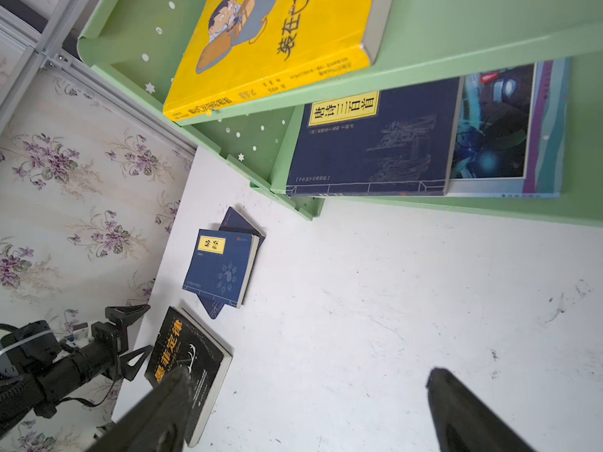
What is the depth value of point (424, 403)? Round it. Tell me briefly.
The depth of point (424, 403) is 12 in.
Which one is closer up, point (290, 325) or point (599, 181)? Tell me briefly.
Comparing point (290, 325) with point (599, 181), the nearer to the camera is point (599, 181).
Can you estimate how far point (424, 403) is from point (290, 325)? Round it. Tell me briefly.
Between point (290, 325) and point (424, 403), the distance is 8 in.
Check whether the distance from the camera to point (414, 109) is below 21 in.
yes
